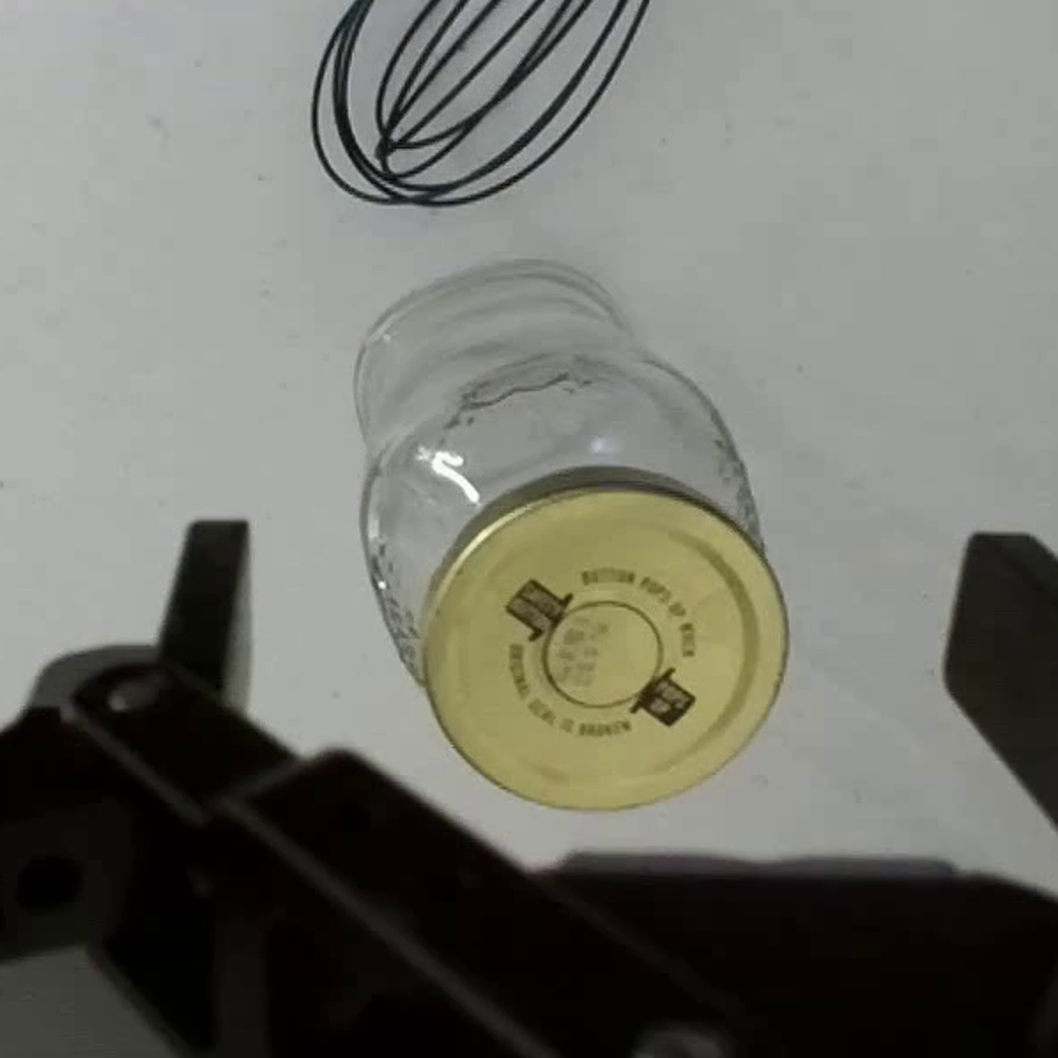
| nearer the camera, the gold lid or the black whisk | the gold lid |
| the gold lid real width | 0.06 m |
